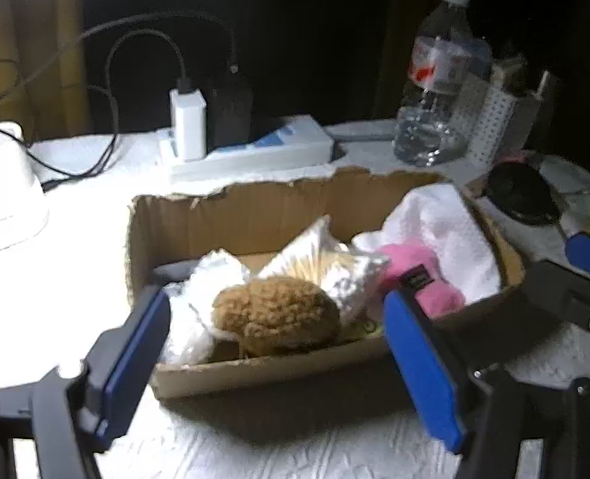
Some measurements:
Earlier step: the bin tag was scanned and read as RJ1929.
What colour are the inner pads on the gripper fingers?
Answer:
Blue
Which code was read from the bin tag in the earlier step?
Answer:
RJ1929
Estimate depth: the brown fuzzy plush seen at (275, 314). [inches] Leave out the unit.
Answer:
6.5
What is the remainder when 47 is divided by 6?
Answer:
The remainder is 5.
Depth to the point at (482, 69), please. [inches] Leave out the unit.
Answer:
16.4
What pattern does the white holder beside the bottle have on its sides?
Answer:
Small holes in a grid
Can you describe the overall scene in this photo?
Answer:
An open box holding an assortment of soft items and plastic-wrapped things sits on a table covered with a pale cloth. Behind it are a power strip with cables, a clear bottle and a perforated holder. Gripper fingers reach in from the lower left and right.
